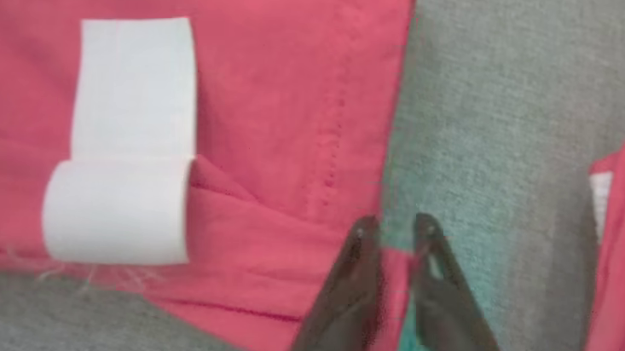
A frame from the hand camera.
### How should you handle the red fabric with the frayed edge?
Pinch a folded part gently and lift it slowly, keeping clear of the loose threads so they don't snag.

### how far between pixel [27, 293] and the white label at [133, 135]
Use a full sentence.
As the crow flies, pixel [27, 293] to the white label at [133, 135] is 4.8 centimeters.

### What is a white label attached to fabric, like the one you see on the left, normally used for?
Showing care, size or brand information

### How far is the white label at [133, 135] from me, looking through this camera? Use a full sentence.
The photo places the white label at [133, 135] at a depth of 11.3 centimeters.

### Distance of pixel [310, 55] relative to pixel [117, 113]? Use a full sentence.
A straight line from pixel [117, 113] to pixel [310, 55] would be 5.1 centimeters long.

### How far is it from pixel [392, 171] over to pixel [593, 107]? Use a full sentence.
Pixel [392, 171] and pixel [593, 107] sit about 7.1 centimeters from each other.

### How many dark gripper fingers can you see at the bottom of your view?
I can see two dark gripper fingers.

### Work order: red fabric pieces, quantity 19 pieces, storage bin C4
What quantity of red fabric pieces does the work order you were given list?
19 pieces

